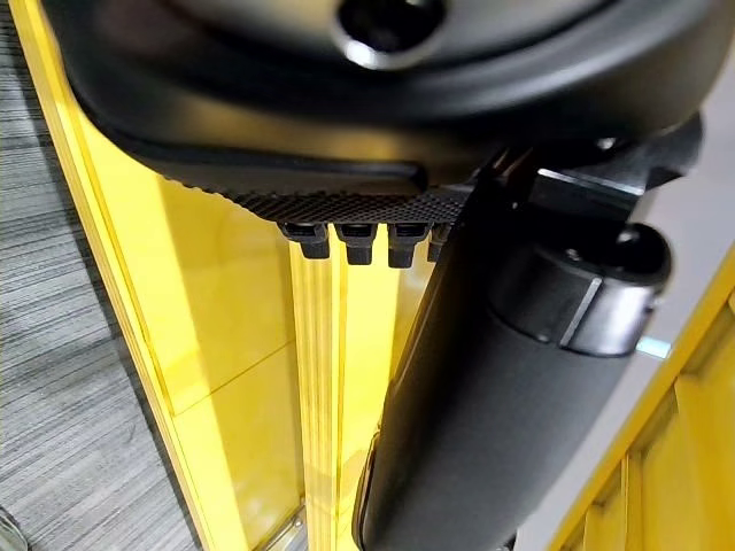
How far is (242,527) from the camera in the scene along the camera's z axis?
980 mm

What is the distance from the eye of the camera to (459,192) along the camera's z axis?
80 mm

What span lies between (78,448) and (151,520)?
0.38 metres

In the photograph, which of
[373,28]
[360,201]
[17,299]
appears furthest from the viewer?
[17,299]

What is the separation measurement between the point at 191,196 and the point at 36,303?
33.5cm

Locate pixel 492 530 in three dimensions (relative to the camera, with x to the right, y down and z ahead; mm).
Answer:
(24, 53, 79)

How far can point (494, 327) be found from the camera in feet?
0.20

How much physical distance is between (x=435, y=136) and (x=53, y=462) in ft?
3.21

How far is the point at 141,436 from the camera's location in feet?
2.74

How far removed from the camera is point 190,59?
48 millimetres

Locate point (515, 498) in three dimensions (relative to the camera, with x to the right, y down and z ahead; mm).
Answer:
(27, 43, 74)

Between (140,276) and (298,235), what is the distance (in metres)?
0.50

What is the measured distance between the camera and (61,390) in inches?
25.66

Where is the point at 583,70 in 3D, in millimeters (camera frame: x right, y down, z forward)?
(25, -29, 44)

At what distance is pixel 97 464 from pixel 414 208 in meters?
1.00

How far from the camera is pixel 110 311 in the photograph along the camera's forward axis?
2.243 ft

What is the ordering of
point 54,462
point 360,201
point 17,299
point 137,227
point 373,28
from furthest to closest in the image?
point 54,462
point 17,299
point 137,227
point 360,201
point 373,28

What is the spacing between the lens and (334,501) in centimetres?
48.2

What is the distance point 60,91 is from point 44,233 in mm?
298

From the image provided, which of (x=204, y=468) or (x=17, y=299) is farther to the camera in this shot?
(x=204, y=468)

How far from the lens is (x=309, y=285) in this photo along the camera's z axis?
30.3 centimetres

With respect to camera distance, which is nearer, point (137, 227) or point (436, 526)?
point (436, 526)

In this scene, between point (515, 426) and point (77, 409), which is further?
point (77, 409)
